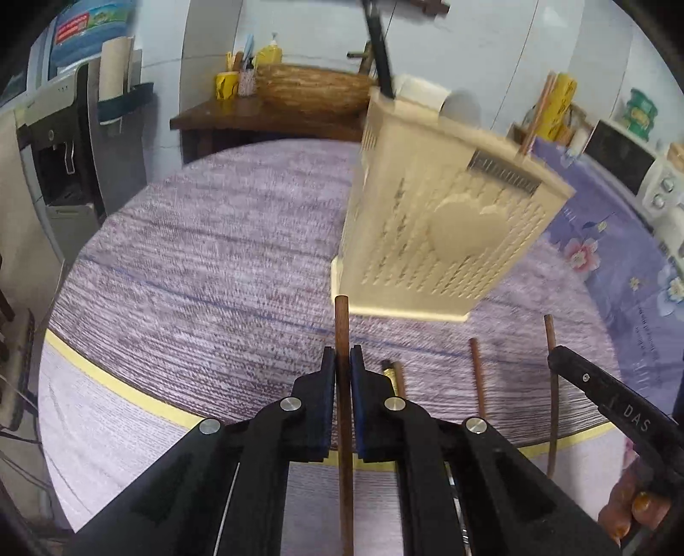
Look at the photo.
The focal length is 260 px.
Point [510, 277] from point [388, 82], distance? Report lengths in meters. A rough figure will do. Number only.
0.29
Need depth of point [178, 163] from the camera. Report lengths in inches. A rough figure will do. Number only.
27
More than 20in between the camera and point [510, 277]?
No.
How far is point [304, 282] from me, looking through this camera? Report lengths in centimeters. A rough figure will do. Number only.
22
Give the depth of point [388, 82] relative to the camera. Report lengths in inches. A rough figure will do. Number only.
4
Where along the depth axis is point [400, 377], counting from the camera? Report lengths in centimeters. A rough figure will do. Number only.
18
